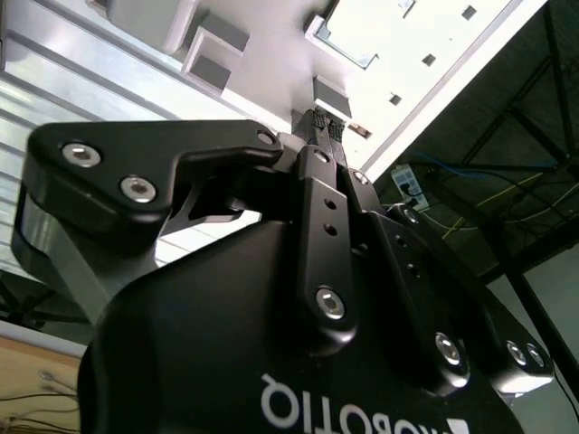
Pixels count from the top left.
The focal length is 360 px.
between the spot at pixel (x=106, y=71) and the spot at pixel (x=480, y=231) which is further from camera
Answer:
spot at pixel (x=480, y=231)
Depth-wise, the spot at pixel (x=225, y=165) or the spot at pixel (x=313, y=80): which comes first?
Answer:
spot at pixel (x=225, y=165)
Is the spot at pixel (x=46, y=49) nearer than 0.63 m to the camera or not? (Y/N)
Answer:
Y
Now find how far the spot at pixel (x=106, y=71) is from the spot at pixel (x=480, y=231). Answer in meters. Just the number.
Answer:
1.553
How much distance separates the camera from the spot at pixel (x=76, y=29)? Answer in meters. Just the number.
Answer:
0.269
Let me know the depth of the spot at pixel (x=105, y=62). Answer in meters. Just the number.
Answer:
0.286
